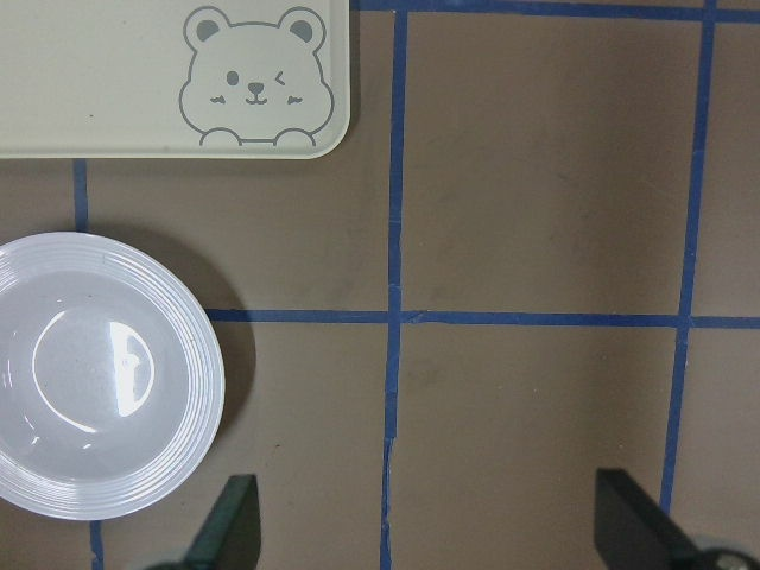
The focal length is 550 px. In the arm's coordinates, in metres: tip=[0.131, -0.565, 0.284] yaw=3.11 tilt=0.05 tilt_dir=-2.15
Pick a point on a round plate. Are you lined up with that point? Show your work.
Round plate: pixel (112, 371)
Spot straight below the gripper: (389, 332)
Offset right in the picture ~ -0.221 m
Offset up in the picture ~ -0.025 m
Picture right, in the arm's axes = (cos(yaw), sin(yaw)) = (cos(3.11), sin(3.11)) = (-1.000, 0.032)
Picture up, in the arm's axes = (-sin(yaw), cos(yaw)) = (-0.032, -1.000)
Move = offset right * picture right + offset up * picture up = -0.221 * (-1.000, 0.032) + (-0.025) * (-0.032, -1.000) = (0.222, 0.018) m
New position = tip + move = (0.131, -0.565) + (0.222, 0.018) = (0.353, -0.547) m
Length of the move = sqrt(0.222**2 + 0.018**2) = 0.223 m
Lined up (within 0.02 m)? 0.223 >= 0.02, so no
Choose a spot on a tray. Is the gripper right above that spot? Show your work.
Tray: pixel (109, 77)
Spot straight below the gripper: (389, 332)
Offset right in the picture ~ -0.206 m
Offset up in the picture ~ 0.200 m
Picture right, in the arm's axes = (cos(yaw), sin(yaw)) = (cos(3.11), sin(3.11)) = (-1.000, 0.032)
Picture up, in the arm's axes = (-sin(yaw), cos(yaw)) = (-0.032, -1.000)
Move = offset right * picture right + offset up * picture up = -0.206 * (-1.000, 0.032) + 0.200 * (-0.032, -1.000) = (0.200, -0.207) m
New position = tip + move = (0.131, -0.565) + (0.200, -0.207) = (0.331, -0.772) m
Length of the move = sqrt(0.200**2 + (-0.207)**2) = 0.288 m
Lined up (within 0.02 m)? 0.288 >= 0.02, so no
